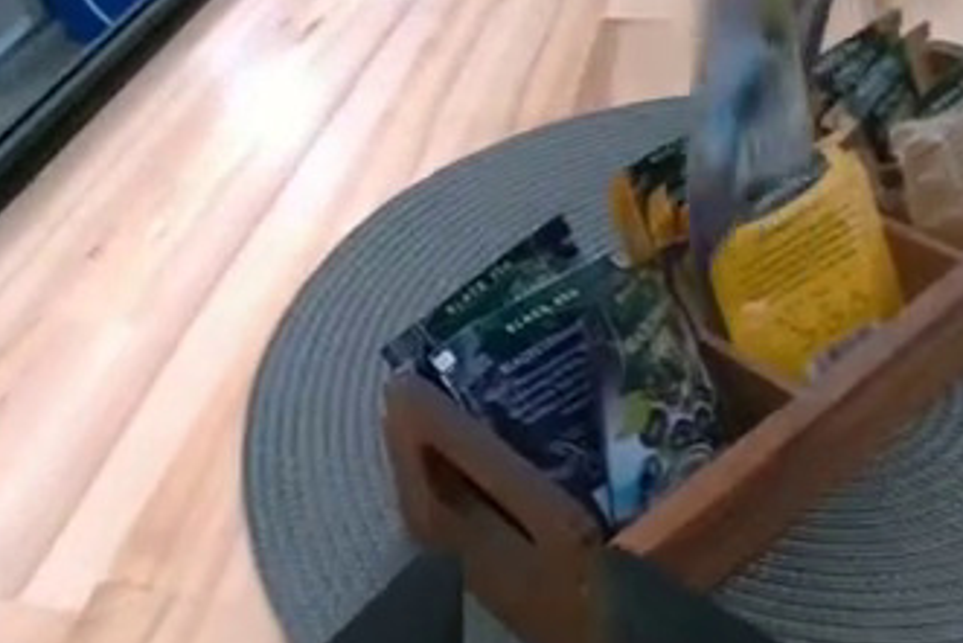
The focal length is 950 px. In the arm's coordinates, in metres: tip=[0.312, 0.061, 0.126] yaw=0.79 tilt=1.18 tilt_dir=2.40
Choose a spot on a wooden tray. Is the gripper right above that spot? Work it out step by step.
Wooden tray: pixel (784, 440)
Spot straight below the gripper: below the picture
Offset right in the picture ≈ 0.066 m
Offset up in the picture ≈ 0.099 m
Picture right, in the arm's axes = (cos(yaw), sin(yaw)) = (cos(0.79), sin(0.79)) = (0.704, 0.710)
Picture up, in the arm's axes = (-sin(yaw), cos(yaw)) = (-0.710, 0.704)
Move = offset right × picture right + offset up × picture up = 0.066 × (0.704, 0.710) + 0.099 × (-0.710, 0.704) = (-0.024, 0.117) m
Goal = tip + move = (0.312, 0.061) + (-0.024, 0.117) = (0.288, 0.178) m
Distance to move = √((-0.024)² + 0.117²) = 0.119 m
Lined up (within 0.02 m)? 0.119 ≥ 0.02, so no
